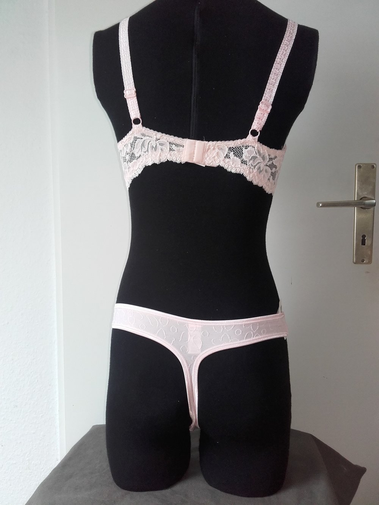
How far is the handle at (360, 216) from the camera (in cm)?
96.2
